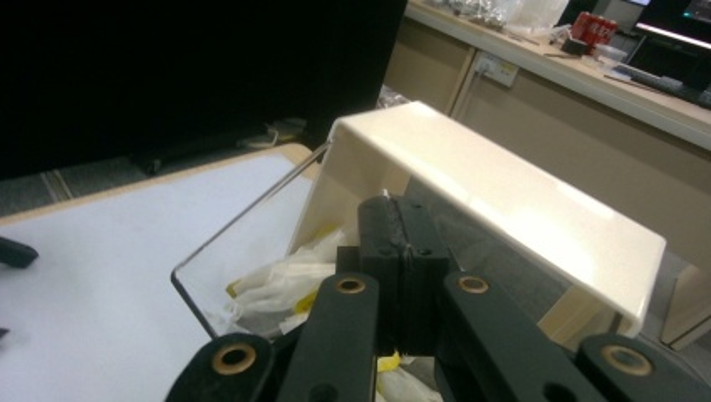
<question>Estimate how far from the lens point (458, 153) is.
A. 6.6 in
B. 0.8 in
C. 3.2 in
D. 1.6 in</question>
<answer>A</answer>
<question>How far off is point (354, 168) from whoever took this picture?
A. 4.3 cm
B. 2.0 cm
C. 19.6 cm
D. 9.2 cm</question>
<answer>C</answer>
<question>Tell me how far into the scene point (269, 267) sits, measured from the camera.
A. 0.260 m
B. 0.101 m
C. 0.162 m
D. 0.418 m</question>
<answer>C</answer>
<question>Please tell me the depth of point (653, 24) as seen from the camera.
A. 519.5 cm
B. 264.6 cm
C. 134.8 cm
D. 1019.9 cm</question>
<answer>C</answer>
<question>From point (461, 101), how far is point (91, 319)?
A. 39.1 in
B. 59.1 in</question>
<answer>B</answer>
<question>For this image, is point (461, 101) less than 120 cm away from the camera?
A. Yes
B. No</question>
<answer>B</answer>
